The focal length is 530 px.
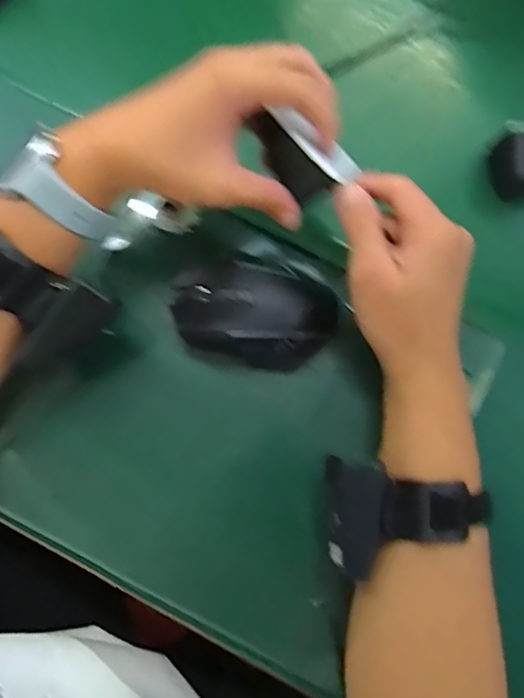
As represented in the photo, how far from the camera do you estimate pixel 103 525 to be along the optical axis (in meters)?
0.490

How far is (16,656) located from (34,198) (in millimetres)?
299

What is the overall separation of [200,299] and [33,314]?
4.22 inches

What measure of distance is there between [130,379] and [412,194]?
0.324 meters

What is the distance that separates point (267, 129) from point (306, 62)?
0.054 metres

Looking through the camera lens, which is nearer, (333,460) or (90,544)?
(333,460)

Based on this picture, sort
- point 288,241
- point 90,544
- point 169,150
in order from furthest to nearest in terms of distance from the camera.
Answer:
1. point 90,544
2. point 288,241
3. point 169,150

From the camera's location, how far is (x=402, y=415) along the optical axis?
325 mm

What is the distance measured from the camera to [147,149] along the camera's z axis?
0.975 ft

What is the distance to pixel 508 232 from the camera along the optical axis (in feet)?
1.482

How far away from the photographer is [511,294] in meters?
0.443

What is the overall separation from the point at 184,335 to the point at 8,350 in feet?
0.375

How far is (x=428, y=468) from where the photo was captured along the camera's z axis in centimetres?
31.3

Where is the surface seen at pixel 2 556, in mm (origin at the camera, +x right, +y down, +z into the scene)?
(-227, 182, 463)

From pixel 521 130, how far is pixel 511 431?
1.440 ft

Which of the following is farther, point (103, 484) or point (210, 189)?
point (103, 484)

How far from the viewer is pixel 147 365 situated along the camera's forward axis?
52.3 centimetres

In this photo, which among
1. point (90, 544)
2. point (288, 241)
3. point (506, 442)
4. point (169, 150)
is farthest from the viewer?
point (506, 442)

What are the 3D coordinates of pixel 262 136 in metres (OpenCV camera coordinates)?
(0.000, -0.143, 0.357)

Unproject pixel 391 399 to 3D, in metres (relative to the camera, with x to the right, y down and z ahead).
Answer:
(0.082, 0.032, 0.333)

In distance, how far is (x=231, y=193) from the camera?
1.067 ft

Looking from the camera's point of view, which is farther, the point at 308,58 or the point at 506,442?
the point at 506,442

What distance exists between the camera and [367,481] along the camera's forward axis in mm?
308
